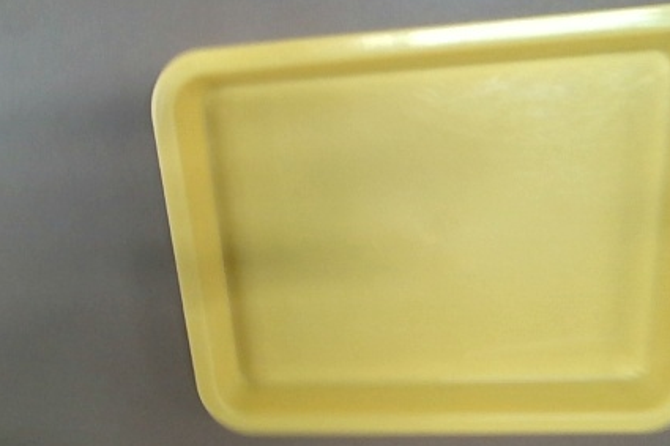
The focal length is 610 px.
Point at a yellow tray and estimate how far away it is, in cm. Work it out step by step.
Pixel: (188, 232)
Endpoints: (443, 26), (481, 433)
Size in pixels = √((481 - 443)² + (433 - 26)²) = 409 px
Actual size ≈ 26.4 cm
Depth = focal length · actual size / size in pixels = 610 · 26.4 / 409 = 39.4 cm
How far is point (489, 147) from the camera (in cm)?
38.0
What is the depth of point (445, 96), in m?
0.374
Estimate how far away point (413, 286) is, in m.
0.417
